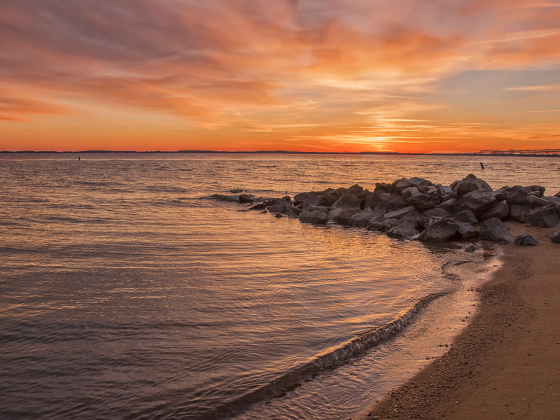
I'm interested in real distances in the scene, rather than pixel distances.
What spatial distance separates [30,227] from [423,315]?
599 inches

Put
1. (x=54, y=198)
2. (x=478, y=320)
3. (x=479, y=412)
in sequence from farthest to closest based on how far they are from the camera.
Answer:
1. (x=54, y=198)
2. (x=478, y=320)
3. (x=479, y=412)

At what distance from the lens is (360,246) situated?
13283mm

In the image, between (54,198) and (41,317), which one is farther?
(54,198)

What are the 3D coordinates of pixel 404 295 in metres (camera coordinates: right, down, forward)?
(2.66, 1.84, 7.99)

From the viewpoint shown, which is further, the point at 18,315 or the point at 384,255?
the point at 384,255

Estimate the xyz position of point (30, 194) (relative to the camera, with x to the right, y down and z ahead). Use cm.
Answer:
(-1761, -107, 2932)

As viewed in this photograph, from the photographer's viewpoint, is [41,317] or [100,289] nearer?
[41,317]

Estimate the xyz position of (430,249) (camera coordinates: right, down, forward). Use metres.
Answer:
(5.10, 1.34, 12.60)

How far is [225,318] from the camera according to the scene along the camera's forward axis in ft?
22.8

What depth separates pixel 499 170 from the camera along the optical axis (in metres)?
70.8

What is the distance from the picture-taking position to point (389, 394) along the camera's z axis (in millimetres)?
4600

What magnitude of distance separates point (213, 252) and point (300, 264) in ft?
9.38

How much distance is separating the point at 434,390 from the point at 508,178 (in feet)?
167

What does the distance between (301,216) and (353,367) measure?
571 inches

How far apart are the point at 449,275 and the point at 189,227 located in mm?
10872

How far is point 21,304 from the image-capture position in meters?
7.83

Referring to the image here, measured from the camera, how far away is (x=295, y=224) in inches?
729

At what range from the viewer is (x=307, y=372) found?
5.18 meters

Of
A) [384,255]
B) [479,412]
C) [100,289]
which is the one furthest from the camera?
[384,255]

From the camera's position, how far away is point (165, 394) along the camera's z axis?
478 centimetres

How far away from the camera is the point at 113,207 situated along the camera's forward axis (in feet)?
75.0

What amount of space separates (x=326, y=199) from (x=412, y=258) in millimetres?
11564
